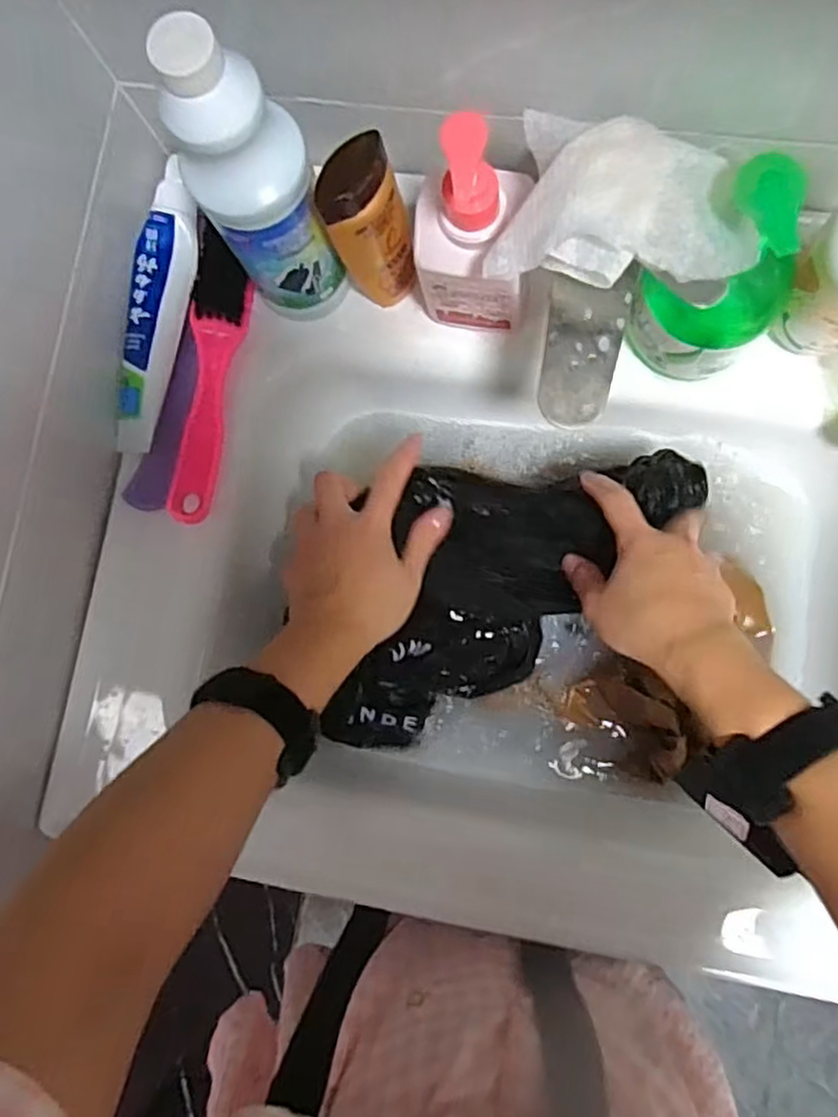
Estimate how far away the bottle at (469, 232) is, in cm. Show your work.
Edge pixels: (482, 114), (456, 326)
Real size across the line of sight ≈ 12.2 cm
Size in the image = sqrt((482 - 456)^2 + (326 - 114)^2) = 214 px
Focal length ≈ 700 px
Depth = focal length * real size / size in the image = 700 * 12.2 / 214 = 39.9 cm
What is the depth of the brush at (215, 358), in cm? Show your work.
Edge pixels: (228, 246), (190, 524)
Real size across the line of sight ≈ 19.0 cm
Size in the image = sqrt((228 - 190)^2 + (524 - 246)^2) = 281 px
Depth = focal length * real size / size in the image = 700 * 19.0 / 281 = 47.3 cm
